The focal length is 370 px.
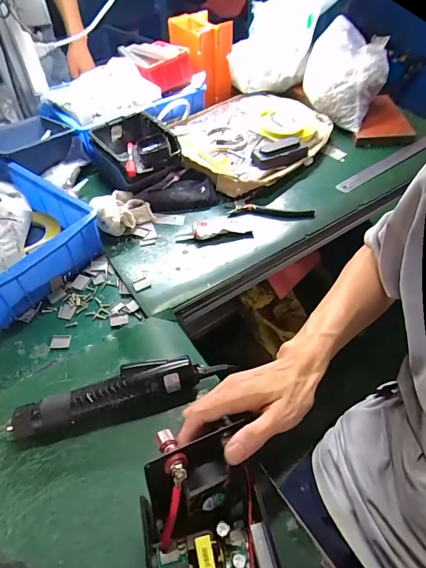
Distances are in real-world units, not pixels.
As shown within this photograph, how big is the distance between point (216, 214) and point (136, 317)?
22.9 centimetres

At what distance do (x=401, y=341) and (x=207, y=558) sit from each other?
100.1 centimetres

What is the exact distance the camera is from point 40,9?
1.910ft

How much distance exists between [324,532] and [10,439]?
0.38 metres

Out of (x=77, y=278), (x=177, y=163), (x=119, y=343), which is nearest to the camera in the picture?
(x=119, y=343)

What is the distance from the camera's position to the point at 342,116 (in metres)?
0.72

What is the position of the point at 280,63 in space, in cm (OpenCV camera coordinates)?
(14.2, -46.5, 78.2)

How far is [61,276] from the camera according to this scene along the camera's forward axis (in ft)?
1.76

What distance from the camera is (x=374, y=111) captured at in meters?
0.75

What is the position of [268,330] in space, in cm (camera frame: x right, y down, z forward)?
(17.0, 14.2, 112.7)

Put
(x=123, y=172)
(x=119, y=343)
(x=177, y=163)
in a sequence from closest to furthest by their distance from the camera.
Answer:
1. (x=119, y=343)
2. (x=123, y=172)
3. (x=177, y=163)

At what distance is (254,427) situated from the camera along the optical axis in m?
0.31

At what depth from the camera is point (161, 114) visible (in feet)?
2.28

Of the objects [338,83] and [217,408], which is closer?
[217,408]

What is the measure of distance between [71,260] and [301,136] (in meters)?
0.47

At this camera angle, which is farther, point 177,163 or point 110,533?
point 177,163

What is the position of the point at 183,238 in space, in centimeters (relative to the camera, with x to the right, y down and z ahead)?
(-4.8, -7.3, 59.4)

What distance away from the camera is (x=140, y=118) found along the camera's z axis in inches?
26.69

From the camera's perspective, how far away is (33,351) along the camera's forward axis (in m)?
0.47

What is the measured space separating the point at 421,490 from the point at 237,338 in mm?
943

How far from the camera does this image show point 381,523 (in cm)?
41.6

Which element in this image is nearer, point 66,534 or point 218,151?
point 66,534

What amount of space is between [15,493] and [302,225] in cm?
50.8
